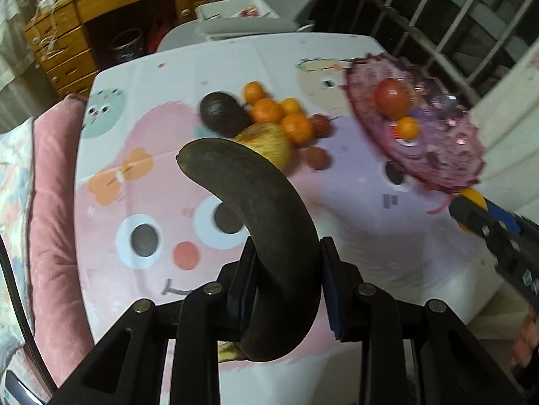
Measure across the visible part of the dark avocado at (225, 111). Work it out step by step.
Physical size ≈ 5.0 cm
Opposite edges: (208, 128), (237, 101)
Size in the image = √((237 - 208)² + (128 - 101)²) = 40 px
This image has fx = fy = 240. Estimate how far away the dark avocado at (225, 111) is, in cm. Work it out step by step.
Depth = focal length · physical size / size in the image = 240 · 5.0 / 40 = 30.0 cm
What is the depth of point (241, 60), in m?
0.391
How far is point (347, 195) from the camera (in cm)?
30.9
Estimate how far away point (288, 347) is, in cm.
9.6
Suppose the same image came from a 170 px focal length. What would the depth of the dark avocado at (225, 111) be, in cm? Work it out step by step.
Depth = focal length · physical size / size in the image = 170 · 5.0 / 40 = 21.2 cm
